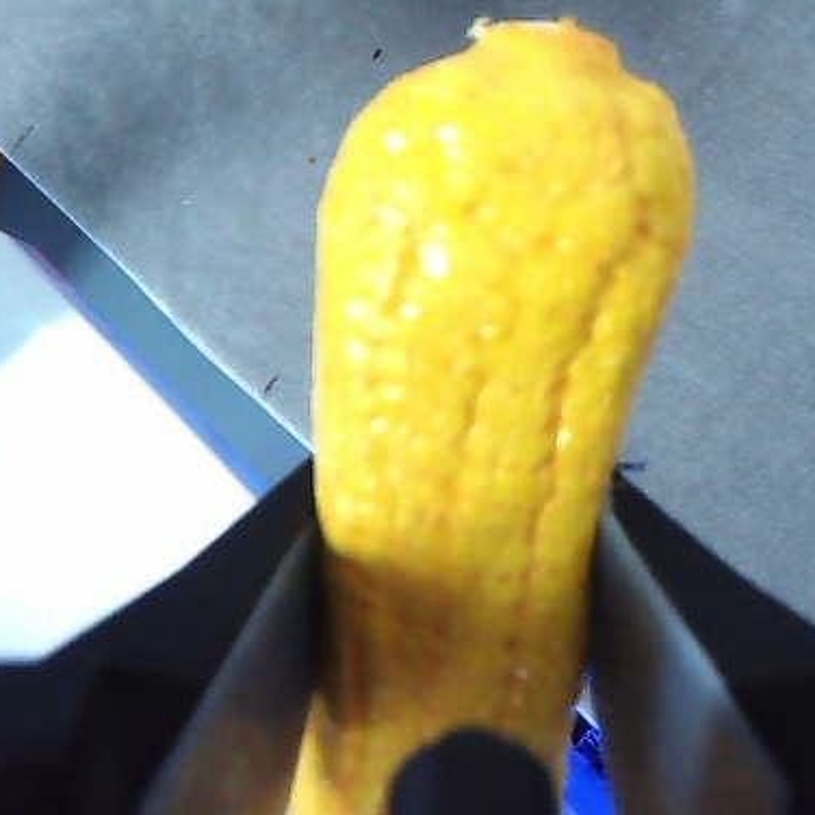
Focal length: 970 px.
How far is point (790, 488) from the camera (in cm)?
32.9
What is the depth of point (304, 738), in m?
0.11
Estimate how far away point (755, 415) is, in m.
0.34
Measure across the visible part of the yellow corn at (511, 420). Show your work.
Actual size ≈ 3.3 cm
Edge pixels: (312, 411), (624, 426)
Size in the image = √((624 - 312)² + (426 - 411)²) = 312 px
